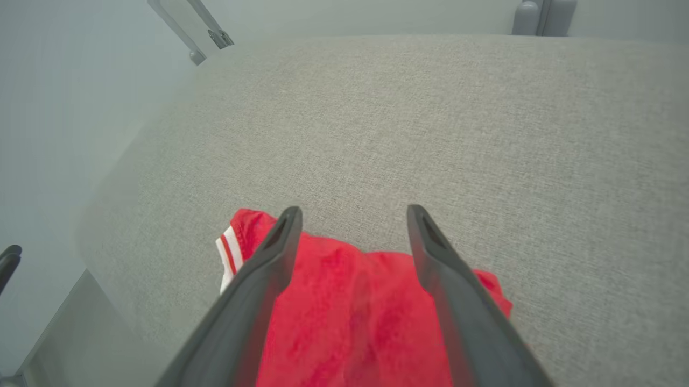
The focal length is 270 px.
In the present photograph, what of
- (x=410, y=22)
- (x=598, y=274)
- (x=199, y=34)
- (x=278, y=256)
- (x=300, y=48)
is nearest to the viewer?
(x=278, y=256)

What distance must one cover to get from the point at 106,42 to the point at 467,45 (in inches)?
34.83

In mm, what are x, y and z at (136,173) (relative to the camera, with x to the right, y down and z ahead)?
(-325, -28, 410)

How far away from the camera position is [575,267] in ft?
0.513

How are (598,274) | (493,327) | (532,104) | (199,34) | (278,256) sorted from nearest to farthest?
(493,327), (278,256), (598,274), (532,104), (199,34)

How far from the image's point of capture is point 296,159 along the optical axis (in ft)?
0.926

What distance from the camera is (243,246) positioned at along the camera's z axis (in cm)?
20.6

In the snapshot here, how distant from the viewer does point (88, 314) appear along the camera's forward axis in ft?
2.312

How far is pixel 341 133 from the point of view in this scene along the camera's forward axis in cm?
27.8

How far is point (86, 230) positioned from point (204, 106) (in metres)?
0.274

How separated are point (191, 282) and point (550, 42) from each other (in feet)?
1.451

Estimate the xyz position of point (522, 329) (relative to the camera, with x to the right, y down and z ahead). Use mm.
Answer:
(107, 82, 153)

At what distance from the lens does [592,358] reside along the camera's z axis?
5.34 inches

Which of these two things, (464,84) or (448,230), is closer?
(448,230)

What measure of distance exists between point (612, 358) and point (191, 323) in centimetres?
31.7

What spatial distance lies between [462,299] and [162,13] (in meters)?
1.086

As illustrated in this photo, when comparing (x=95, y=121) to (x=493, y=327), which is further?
(x=95, y=121)

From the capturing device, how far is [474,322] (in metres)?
0.061

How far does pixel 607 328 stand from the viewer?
0.139 metres

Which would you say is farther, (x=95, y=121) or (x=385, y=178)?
(x=95, y=121)

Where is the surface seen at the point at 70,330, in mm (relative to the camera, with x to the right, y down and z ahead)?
(-756, 389, 689)

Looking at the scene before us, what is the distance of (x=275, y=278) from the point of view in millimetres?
79

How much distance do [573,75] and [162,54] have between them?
3.316 ft
